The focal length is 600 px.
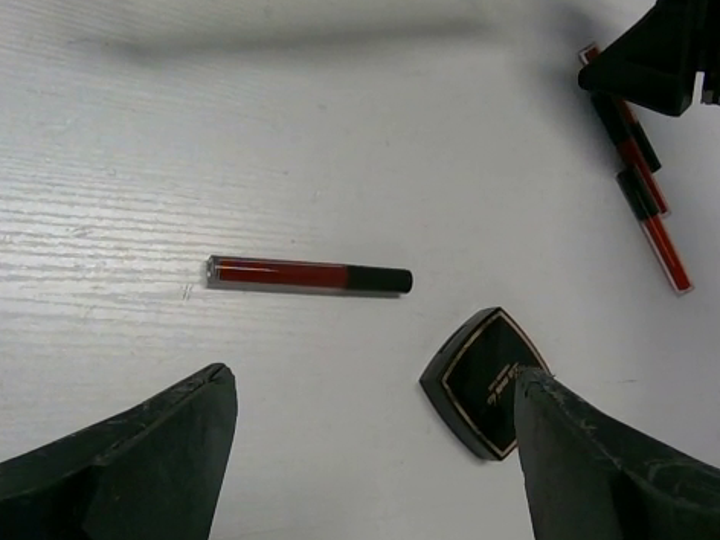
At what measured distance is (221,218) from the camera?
0.938 feet

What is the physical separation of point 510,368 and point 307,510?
13.3cm

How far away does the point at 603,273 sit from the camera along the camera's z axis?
403mm

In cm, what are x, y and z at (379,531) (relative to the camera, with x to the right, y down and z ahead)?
(1.0, 13.2, 29.3)

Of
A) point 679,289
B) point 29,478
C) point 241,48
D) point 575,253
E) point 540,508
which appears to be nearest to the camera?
point 29,478

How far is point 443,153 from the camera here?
13.98 inches

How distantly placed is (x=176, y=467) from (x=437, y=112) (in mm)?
290

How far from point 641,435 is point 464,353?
0.723 ft

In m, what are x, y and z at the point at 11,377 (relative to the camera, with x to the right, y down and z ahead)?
(-0.134, 0.042, 0.235)

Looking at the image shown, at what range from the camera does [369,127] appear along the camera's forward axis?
0.334m

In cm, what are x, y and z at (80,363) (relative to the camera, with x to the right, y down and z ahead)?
(-11.4, 3.8, 24.7)

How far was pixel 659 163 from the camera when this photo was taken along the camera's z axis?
0.435 m

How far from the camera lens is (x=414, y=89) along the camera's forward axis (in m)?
0.353

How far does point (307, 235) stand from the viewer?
0.304 m

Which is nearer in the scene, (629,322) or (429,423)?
(429,423)

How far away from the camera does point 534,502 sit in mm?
122

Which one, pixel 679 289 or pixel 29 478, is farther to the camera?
pixel 679 289

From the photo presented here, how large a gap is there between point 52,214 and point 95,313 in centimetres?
4.4

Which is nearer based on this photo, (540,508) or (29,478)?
(29,478)

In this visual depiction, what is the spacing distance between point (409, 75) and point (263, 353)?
183mm

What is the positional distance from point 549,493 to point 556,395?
1.9 centimetres

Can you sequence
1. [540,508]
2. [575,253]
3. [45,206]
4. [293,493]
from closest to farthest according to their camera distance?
1. [540,508]
2. [45,206]
3. [293,493]
4. [575,253]

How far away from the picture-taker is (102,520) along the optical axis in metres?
0.084
